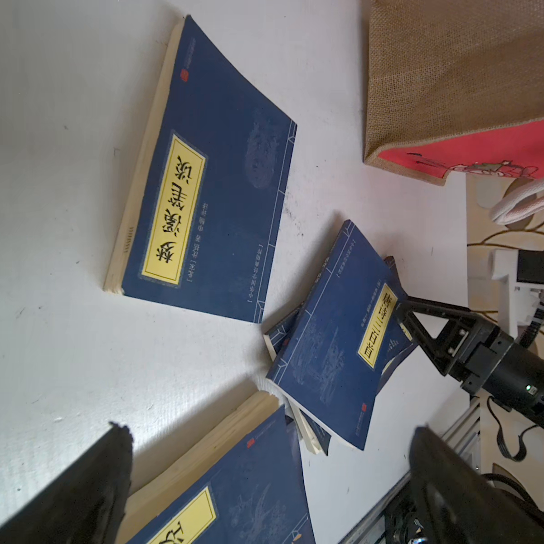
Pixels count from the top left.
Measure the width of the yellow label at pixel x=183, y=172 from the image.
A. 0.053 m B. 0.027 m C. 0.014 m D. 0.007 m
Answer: B
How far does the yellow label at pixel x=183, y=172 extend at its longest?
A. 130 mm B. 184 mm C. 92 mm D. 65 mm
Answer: C
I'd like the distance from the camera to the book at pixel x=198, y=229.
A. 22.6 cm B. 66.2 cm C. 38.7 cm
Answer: A
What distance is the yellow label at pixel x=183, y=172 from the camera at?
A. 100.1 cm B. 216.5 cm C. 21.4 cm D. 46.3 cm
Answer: C
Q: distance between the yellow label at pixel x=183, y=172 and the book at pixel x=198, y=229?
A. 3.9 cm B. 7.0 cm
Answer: A
